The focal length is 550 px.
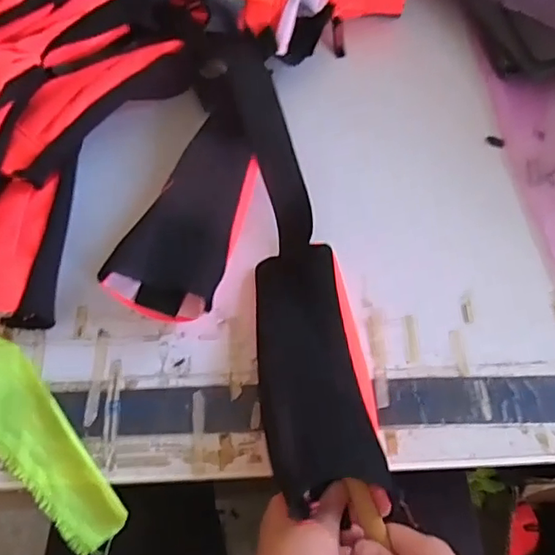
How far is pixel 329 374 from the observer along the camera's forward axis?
0.44m

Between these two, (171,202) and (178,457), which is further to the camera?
(171,202)

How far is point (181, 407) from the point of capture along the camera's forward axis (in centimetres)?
45.5

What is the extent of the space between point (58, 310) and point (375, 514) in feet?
1.03

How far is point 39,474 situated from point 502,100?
566 millimetres

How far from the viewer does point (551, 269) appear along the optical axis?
0.51 metres

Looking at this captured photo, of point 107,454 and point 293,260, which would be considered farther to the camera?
point 293,260

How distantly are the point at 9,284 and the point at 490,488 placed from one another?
0.65 m

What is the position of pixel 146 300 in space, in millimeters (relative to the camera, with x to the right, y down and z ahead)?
(-114, 20, 475)

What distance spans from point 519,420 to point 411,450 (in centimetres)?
9.4

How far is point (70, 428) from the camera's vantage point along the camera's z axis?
444 millimetres

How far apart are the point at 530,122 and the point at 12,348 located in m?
0.55

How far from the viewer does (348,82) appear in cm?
62.5

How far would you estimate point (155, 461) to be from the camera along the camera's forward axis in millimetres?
441

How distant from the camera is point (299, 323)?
1.490ft

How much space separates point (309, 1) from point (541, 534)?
39.60 inches

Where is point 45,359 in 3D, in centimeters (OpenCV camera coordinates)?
(-19.9, 7.0, 47.1)

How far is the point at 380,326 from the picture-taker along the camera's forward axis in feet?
1.60

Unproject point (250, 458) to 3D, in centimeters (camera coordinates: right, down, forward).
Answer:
(-2.2, 14.5, 44.1)

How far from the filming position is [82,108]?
1.675 feet

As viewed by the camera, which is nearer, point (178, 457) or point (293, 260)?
point (178, 457)
